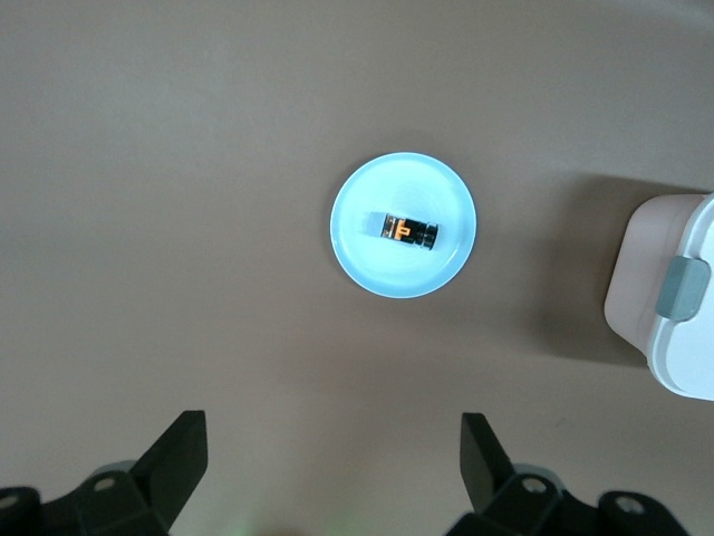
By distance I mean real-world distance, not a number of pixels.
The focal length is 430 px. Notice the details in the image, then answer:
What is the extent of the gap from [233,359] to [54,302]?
0.817ft

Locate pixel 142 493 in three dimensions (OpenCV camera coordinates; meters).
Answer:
(-0.056, 0.056, 0.110)

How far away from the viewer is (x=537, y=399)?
63.5 cm

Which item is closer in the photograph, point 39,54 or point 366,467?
point 39,54

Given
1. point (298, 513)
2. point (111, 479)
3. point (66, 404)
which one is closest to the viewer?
point (111, 479)

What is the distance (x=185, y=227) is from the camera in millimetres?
558

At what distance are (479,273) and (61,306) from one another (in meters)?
0.565

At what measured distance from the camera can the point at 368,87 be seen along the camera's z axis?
52.6cm

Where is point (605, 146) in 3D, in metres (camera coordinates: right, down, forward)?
(0.316, -0.162, 0.554)

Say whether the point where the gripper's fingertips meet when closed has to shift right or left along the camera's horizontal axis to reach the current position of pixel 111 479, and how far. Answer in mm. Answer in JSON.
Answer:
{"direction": "left", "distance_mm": 51}

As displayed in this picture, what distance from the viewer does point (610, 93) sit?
538mm

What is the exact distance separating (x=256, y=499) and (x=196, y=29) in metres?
0.653

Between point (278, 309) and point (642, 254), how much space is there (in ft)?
1.531

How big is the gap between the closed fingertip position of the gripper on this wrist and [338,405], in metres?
0.480

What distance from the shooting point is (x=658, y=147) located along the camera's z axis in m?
0.556

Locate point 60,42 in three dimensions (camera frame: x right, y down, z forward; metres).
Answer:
(-0.351, -0.269, 0.503)

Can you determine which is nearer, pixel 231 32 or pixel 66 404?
pixel 231 32

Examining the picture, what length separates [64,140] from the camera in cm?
52.8

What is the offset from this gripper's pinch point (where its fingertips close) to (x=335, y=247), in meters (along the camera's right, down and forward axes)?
(-0.022, -0.095, 0.388)

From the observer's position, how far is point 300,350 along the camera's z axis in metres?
0.603

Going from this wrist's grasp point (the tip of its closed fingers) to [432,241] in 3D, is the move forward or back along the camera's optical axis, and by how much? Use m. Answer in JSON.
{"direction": "forward", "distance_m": 0.371}

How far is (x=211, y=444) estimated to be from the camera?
2.078 feet

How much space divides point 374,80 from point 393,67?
0.091 feet

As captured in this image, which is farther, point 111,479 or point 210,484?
point 210,484

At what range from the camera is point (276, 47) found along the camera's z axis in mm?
512

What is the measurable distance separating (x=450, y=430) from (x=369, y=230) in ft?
1.061

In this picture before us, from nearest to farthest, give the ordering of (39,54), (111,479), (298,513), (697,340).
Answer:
(111,479) < (697,340) < (39,54) < (298,513)
